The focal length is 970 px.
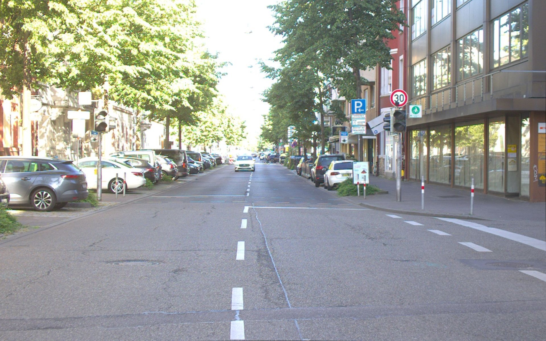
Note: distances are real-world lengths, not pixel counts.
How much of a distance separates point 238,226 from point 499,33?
61.1 feet

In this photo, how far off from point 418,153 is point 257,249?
39179 mm

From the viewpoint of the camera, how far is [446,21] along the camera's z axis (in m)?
46.0

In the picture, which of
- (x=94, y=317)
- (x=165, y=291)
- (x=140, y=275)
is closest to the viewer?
(x=94, y=317)

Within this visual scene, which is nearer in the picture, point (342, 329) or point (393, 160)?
point (342, 329)

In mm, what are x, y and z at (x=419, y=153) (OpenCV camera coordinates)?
(8127, -747, 53551)

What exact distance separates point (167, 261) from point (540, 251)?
6.05m

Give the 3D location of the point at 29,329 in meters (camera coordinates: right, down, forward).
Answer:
(-2.09, 1.40, 8.42)

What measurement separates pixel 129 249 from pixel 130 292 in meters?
4.78

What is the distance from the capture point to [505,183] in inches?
1347

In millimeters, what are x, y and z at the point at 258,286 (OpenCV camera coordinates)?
(-145, 1366, 11239)

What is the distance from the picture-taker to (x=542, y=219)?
79.6ft

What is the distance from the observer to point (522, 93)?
1235 inches

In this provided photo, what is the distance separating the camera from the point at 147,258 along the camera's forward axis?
45.6ft

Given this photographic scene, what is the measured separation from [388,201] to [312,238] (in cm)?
1435

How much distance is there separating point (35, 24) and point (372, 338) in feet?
68.2

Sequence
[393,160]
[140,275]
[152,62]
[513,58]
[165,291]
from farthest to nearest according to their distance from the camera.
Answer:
[393,160] > [152,62] > [513,58] > [140,275] > [165,291]

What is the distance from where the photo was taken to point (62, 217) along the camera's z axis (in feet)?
74.7

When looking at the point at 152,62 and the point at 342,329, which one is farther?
the point at 152,62

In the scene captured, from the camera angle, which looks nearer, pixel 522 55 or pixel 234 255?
pixel 234 255

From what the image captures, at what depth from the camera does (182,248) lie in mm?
15403

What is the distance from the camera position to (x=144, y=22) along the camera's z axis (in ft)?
147

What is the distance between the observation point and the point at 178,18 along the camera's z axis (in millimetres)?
44488
